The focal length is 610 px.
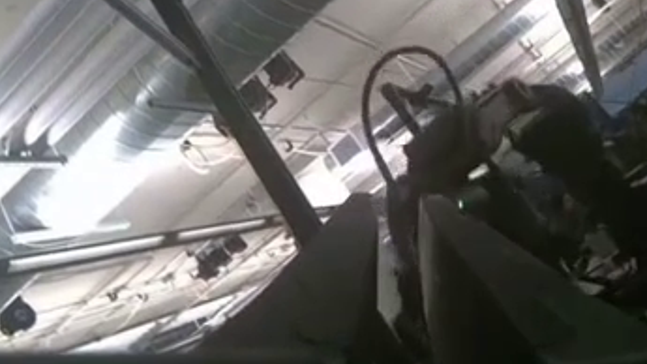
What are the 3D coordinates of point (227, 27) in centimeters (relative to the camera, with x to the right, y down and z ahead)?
(-39.5, -64.3, 248.4)

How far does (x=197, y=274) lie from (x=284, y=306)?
5506mm

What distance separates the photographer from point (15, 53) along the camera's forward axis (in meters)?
2.27

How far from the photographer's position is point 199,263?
5.37 metres

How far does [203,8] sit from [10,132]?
3.587 ft

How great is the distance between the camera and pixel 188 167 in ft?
14.12

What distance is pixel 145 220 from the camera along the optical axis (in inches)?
182.29

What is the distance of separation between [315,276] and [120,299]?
5.58m

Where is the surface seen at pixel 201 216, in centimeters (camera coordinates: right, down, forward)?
(-100.8, 27.6, 515.7)

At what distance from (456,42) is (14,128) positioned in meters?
2.99

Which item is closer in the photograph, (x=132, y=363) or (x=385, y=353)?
(x=132, y=363)

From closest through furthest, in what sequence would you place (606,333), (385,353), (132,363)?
(132,363) < (606,333) < (385,353)

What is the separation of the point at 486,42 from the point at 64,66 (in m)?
2.94

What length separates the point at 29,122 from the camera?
279.5cm

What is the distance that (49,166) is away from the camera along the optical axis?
10.145ft

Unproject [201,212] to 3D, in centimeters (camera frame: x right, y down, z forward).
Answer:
(-100.5, 24.4, 513.6)

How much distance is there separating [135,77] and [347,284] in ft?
10.22

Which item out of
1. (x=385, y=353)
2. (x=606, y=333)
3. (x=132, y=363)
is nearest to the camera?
(x=132, y=363)

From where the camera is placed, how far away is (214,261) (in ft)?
17.57

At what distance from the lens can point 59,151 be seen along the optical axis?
10.444 ft

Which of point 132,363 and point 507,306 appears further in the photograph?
point 507,306

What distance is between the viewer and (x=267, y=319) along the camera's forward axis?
0.209ft

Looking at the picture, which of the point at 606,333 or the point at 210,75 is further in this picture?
the point at 210,75
